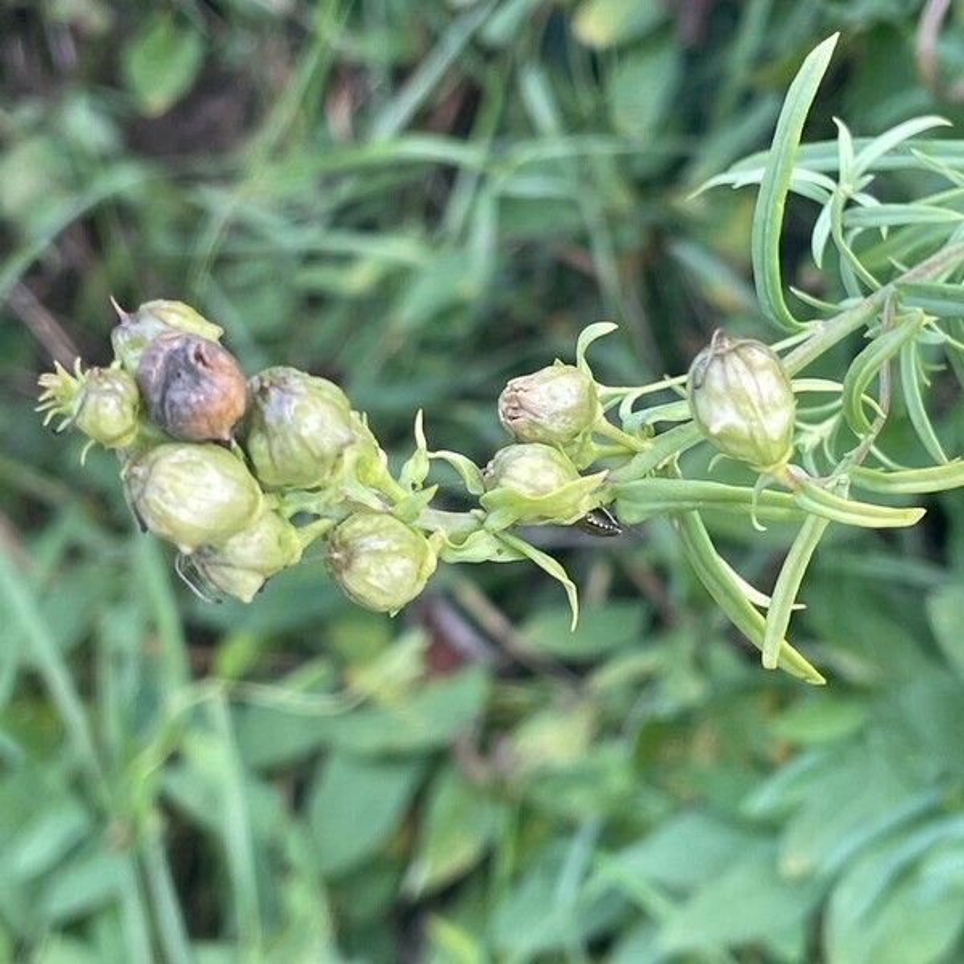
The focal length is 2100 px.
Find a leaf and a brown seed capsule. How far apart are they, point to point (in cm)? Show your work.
Leaf: at (781, 185), depth ≈ 14.5 cm
Brown seed capsule: at (191, 388), depth ≈ 12.8 cm
Offset in the image plane ≈ 4.1 cm
Depth offset = 14.5 − 12.8 = 1.7 cm
Total distance = √(offset in the image plane² + depth offset²) = √(4.1² + 1.7²) = 4.4 cm
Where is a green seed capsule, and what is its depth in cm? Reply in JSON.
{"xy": [744, 402], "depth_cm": 13.0}
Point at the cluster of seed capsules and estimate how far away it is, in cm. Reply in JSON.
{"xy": [306, 465], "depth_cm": 13.1}
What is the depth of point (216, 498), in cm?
12.8
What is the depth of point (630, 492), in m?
0.140
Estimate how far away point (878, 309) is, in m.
0.150
